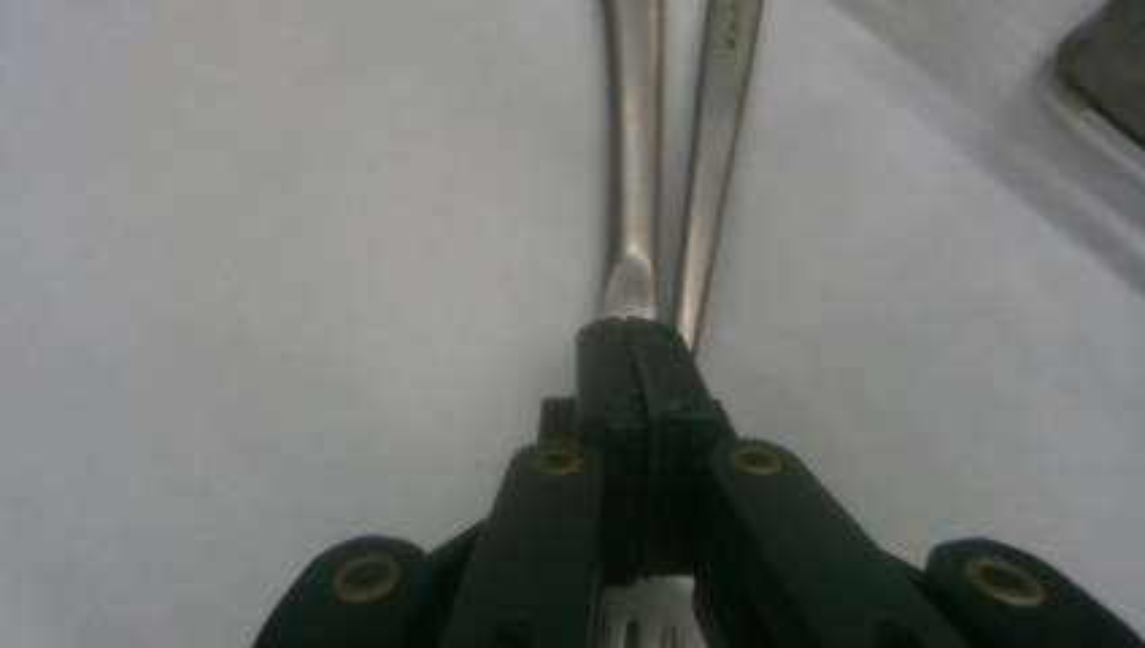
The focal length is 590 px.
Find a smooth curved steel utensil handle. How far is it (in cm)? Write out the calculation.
Location: (625, 295)
Endpoints: (615, 158), (661, 159)
Size in pixels = √((661 − 615)² + (159 − 158)²) = 46 px
Physical size ≈ 1.0 cm
Distance = focal length × physical size ÷ size in pixels = 590 × 1.0 ÷ 46 = 12.8 cm
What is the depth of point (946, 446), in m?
0.115
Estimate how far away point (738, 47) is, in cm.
13.5
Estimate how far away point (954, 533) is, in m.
0.110
